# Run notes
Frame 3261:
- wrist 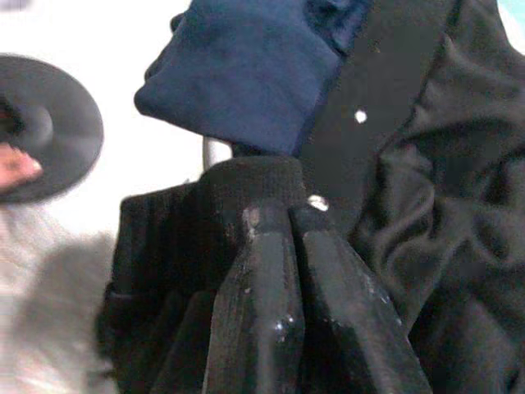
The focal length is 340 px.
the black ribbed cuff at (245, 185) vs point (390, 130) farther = point (390, 130)
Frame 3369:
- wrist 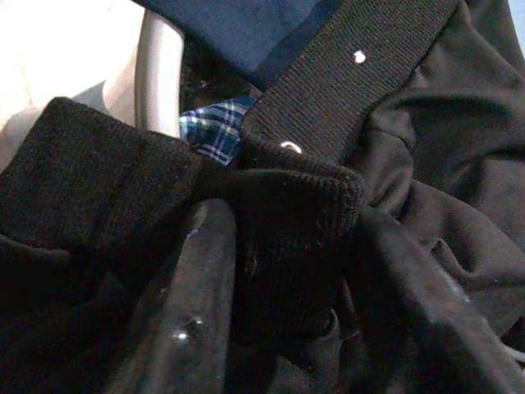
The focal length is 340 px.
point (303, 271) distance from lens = 8.8 centimeters
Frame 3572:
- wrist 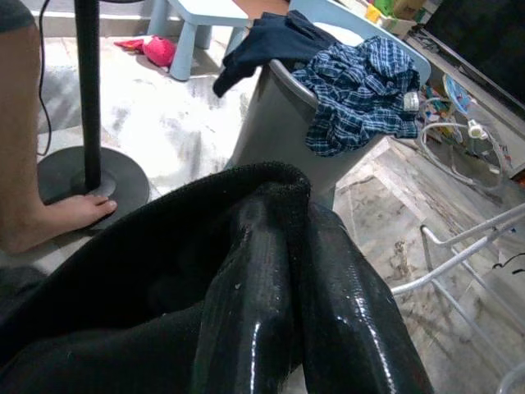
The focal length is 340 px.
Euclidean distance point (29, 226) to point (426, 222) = 146.2 centimeters
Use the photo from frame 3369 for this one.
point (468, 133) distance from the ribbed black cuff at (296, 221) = 11.4 centimeters
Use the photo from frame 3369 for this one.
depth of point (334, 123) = 13.2 centimeters
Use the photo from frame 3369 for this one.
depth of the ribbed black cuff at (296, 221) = 8.5 centimeters
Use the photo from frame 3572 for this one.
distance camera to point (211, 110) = 134.8 centimeters
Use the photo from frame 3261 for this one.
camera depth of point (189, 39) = 19.0 centimeters
